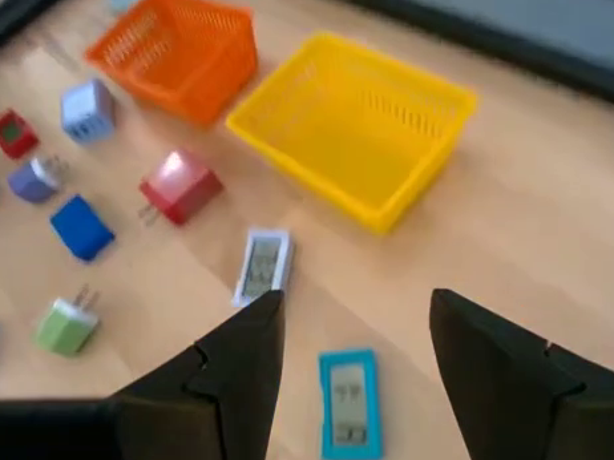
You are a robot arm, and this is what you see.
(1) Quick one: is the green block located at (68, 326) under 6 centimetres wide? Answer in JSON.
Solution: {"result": true}
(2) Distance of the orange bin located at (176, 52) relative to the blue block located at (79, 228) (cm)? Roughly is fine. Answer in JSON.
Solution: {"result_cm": 23}
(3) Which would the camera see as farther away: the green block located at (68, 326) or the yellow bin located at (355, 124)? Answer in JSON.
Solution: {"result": "yellow bin"}
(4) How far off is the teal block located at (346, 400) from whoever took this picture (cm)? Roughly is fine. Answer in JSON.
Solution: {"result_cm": 26}
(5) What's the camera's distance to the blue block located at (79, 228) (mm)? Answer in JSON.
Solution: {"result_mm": 374}
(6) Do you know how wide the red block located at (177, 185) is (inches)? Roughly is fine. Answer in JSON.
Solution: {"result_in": 2}
